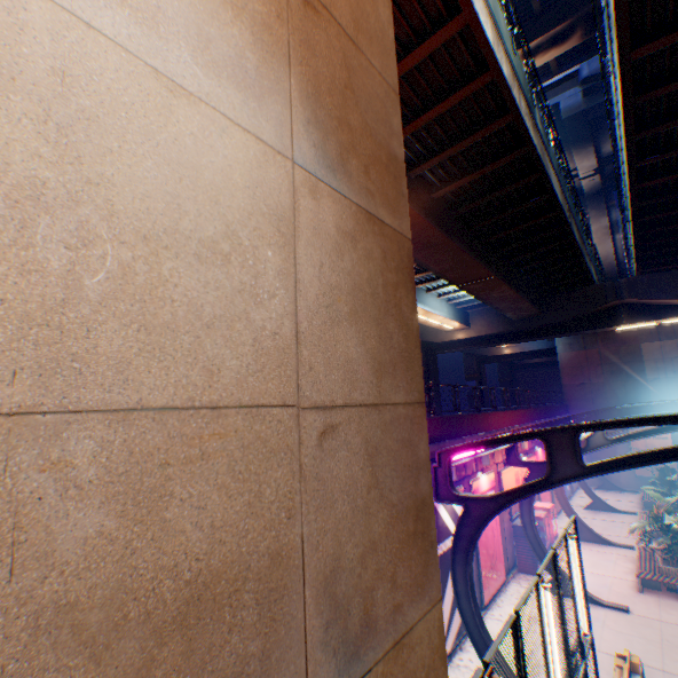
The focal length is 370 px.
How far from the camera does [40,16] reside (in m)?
1.32

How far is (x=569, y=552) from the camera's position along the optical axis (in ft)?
24.0

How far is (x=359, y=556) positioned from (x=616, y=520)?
28.5 metres

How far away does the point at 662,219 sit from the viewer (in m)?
17.5

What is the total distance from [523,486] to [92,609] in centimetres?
998

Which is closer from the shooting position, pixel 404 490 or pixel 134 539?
pixel 134 539

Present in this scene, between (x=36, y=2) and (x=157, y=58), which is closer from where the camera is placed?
(x=36, y=2)

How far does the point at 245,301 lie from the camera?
1824 millimetres

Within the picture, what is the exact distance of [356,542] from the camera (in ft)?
7.13

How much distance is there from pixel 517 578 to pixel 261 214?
19.3 metres

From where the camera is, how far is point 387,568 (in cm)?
237

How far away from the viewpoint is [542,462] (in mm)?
15094

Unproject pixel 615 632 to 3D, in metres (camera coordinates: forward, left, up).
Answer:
(11.70, -8.96, -9.53)

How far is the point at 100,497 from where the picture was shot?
121 cm

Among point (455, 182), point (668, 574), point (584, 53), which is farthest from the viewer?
point (584, 53)

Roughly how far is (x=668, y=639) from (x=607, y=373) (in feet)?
85.6

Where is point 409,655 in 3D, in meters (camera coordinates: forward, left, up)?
(2.40, -0.47, -2.12)

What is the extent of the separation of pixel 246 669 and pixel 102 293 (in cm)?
164

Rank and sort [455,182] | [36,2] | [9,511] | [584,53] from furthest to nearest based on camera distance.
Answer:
1. [584,53]
2. [455,182]
3. [36,2]
4. [9,511]

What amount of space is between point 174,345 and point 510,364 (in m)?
60.3

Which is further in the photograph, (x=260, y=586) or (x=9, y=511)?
(x=260, y=586)

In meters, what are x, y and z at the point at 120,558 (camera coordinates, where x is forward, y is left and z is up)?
(1.23, 0.75, -0.75)

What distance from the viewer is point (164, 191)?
1.58 meters
